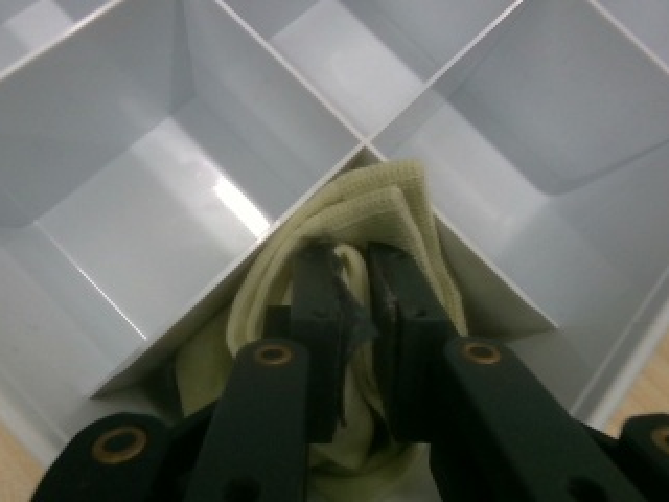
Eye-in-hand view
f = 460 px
From the viewpoint of this photo, the spot at column 93, row 331 is 5 inches away.
The spot at column 241, row 28 sits 4 inches from the camera.
The scene depth at the spot at column 657, row 352 is 7 inches.
From the viewpoint of this photo, the spot at column 107, row 310 is 5 inches away.
The distance between the lens and the spot at column 26, row 84 is 4 inches.
